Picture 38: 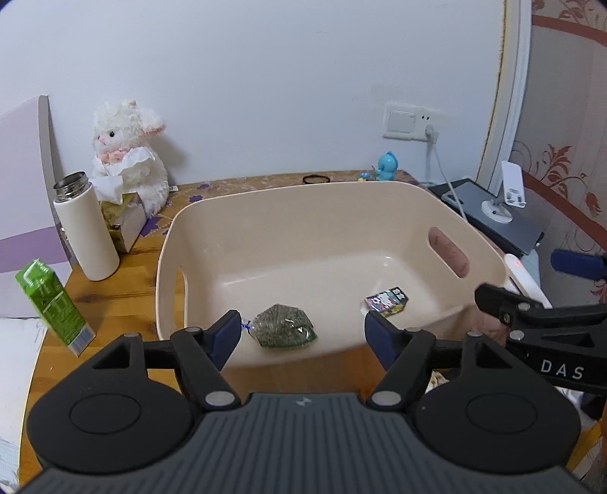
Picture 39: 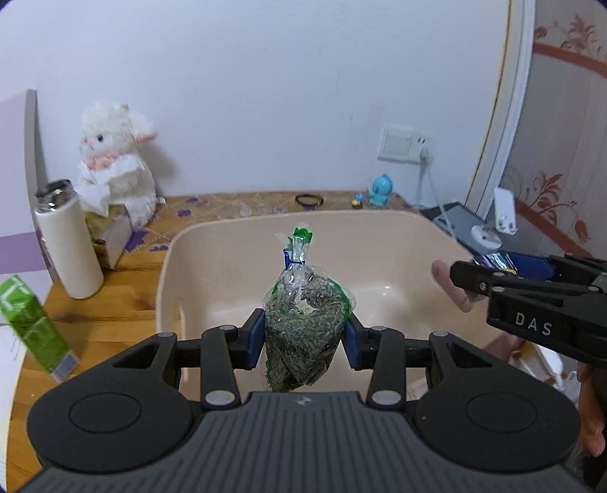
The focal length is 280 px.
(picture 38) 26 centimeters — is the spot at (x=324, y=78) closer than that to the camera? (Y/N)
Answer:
N.
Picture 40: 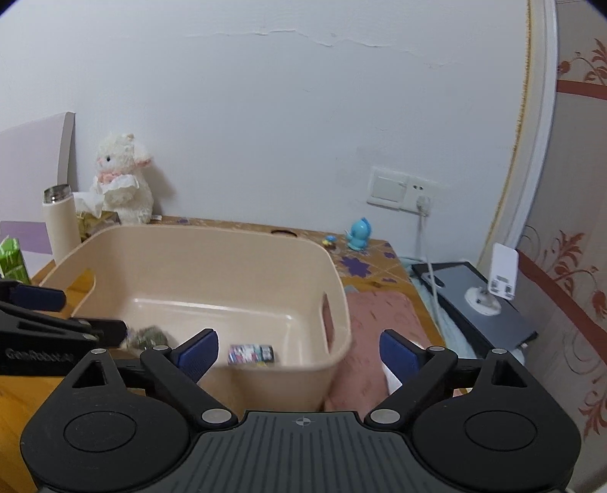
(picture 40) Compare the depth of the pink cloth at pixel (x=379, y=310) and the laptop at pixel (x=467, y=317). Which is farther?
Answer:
The laptop.
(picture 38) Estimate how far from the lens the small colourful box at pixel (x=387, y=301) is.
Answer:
30.6 centimeters.
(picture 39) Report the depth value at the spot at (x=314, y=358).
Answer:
12.9 centimeters.
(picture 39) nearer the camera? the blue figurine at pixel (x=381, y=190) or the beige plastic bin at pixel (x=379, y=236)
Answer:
The beige plastic bin.
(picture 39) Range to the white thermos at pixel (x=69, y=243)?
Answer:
25.2 centimeters.
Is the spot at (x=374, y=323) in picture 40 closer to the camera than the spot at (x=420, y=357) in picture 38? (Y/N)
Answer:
N.
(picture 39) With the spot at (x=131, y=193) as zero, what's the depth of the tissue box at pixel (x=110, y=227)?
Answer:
-6.4 centimeters.
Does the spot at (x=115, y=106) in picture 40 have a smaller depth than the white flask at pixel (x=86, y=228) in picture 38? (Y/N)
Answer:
N.
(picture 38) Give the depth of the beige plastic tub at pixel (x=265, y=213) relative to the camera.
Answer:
32.2 centimeters.
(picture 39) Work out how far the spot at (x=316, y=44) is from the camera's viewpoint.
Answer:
46.0 centimeters.
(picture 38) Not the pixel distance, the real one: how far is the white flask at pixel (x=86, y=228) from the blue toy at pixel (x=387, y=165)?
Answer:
59.0 centimeters.
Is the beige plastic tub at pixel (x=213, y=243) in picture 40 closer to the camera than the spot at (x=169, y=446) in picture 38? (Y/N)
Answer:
N.
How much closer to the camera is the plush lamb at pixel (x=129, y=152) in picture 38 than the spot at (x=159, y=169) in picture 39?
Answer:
10.7 centimeters.
